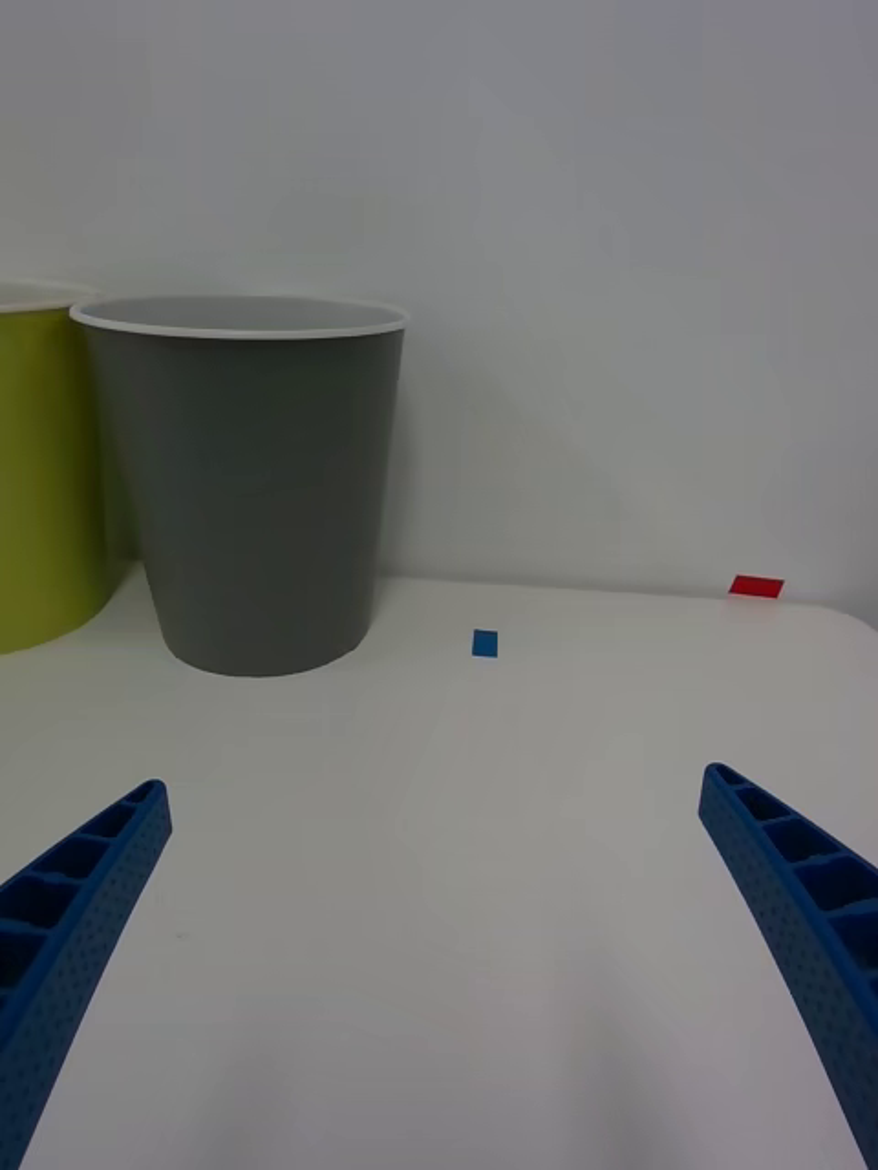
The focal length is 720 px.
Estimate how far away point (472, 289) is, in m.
0.537
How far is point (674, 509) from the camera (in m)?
0.608
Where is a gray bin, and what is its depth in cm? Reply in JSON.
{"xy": [267, 492], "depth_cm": 42.4}
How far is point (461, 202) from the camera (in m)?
0.510
